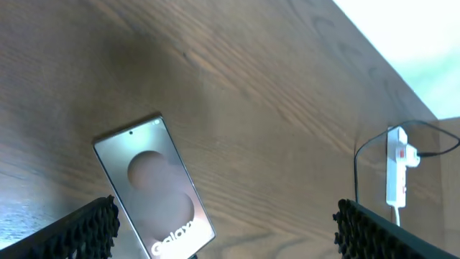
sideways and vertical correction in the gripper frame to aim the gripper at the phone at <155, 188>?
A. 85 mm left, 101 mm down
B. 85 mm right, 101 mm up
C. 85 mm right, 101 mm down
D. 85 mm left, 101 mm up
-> A
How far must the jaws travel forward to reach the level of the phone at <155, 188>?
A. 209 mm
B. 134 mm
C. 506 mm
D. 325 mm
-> B
